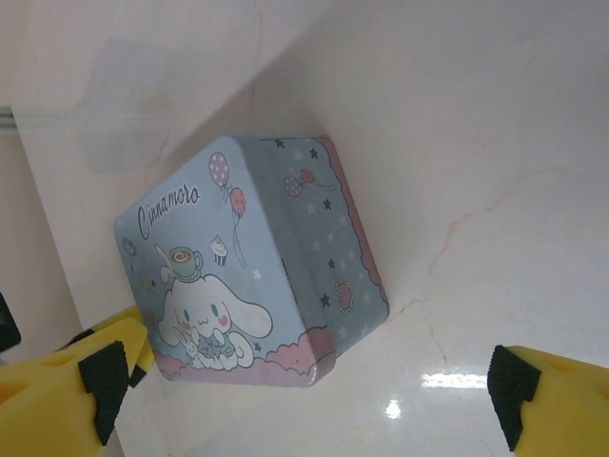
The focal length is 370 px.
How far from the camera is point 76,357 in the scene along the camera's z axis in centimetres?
8.1

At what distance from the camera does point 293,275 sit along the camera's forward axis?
0.173 metres

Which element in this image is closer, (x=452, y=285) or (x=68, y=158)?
(x=452, y=285)

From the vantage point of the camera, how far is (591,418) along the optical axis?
6.2 centimetres

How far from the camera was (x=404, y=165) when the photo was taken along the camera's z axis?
201mm

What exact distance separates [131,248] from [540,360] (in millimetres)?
253

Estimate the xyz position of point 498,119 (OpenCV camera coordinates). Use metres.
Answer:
(0.089, -0.049, 0.167)

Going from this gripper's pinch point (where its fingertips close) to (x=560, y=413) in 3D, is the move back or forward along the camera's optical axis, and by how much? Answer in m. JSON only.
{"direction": "back", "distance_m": 0.024}

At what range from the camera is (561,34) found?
14.7 centimetres

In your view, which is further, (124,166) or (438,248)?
(124,166)

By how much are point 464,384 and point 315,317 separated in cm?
9.8

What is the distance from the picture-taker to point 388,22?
0.191m

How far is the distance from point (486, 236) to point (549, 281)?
0.107 ft

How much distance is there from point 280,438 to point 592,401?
1.036 feet

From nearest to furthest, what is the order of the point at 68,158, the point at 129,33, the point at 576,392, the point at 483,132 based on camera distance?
the point at 576,392 → the point at 483,132 → the point at 129,33 → the point at 68,158

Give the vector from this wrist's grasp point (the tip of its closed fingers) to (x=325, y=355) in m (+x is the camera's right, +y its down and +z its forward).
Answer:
(0.010, 0.026, 0.080)

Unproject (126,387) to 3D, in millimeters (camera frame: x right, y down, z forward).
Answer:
(-46, 42, 96)

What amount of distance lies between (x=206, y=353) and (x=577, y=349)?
0.193 m

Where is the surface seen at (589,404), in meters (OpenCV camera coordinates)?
(0.050, 0.031, 0.064)

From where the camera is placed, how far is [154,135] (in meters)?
0.366

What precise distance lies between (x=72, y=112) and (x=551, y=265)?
56.1 centimetres

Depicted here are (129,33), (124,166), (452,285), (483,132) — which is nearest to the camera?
(483,132)

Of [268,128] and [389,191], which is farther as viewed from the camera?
[268,128]

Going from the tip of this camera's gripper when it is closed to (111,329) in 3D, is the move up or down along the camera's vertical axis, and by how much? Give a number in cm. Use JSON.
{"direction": "down", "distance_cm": 2.1}

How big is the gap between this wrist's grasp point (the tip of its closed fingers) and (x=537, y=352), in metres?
0.054

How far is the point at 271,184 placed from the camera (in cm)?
18.0

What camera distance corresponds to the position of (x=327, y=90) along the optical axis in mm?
224
